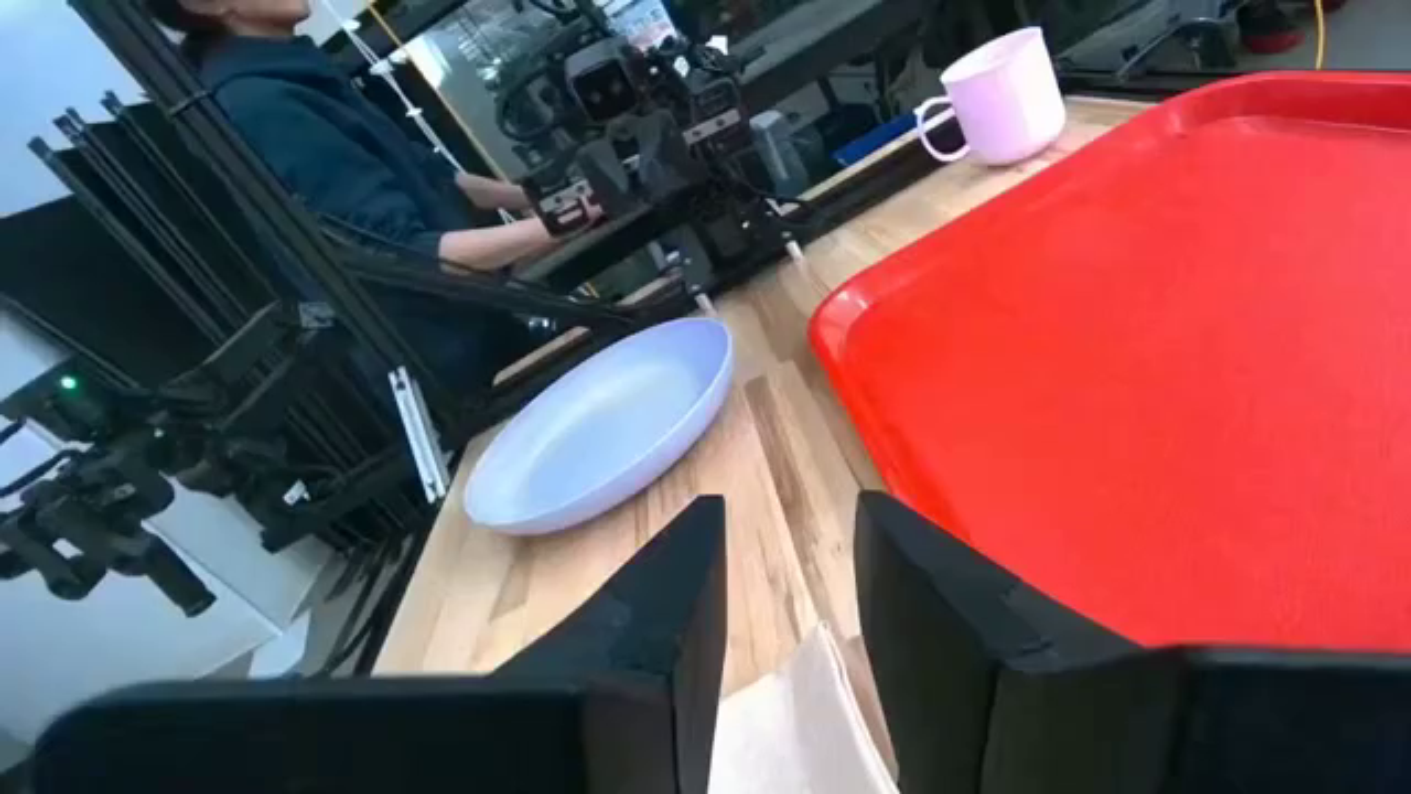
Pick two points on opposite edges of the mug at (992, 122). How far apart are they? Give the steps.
True size ≈ 11.1 cm
Edges: (970, 51), (1005, 163)
Apparent size = √((1005 - 970)² + (163 - 51)²) = 117 px
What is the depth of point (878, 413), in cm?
43.1
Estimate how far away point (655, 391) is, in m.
0.636
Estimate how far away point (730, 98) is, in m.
0.556
